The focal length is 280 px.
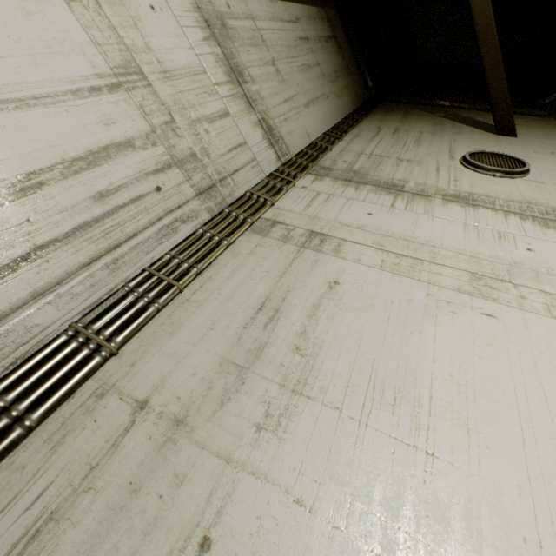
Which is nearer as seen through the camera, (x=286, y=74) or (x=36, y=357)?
(x=36, y=357)

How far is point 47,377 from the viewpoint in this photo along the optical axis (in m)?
1.38

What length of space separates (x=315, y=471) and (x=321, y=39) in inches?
283

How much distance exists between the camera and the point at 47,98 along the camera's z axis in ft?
5.85

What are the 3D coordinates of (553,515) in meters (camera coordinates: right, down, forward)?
(1.07, 0.92, 1.07)

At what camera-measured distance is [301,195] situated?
3.11 meters

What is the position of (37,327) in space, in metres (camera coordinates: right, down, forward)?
(-1.33, 0.28, 1.54)

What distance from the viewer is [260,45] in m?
3.81

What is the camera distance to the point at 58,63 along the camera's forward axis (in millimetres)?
1870

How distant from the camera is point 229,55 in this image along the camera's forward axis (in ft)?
10.7

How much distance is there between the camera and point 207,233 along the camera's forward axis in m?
2.35

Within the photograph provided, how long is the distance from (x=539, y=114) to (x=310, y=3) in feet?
18.9

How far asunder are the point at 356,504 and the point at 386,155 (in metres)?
4.33

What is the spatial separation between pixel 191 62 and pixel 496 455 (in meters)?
3.80

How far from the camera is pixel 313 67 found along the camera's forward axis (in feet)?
16.4

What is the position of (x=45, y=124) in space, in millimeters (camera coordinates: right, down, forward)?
(-1462, -965, 1749)

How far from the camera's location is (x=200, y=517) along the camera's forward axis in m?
1.05

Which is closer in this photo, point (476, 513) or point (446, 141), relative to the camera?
point (476, 513)

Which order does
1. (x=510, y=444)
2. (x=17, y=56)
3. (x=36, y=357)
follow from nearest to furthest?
(x=510, y=444)
(x=36, y=357)
(x=17, y=56)

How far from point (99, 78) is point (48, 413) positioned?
2254 mm

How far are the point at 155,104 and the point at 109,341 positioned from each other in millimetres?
2024

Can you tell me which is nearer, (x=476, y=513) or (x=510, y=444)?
(x=476, y=513)

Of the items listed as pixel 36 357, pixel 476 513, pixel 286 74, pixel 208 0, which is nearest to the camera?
pixel 476 513
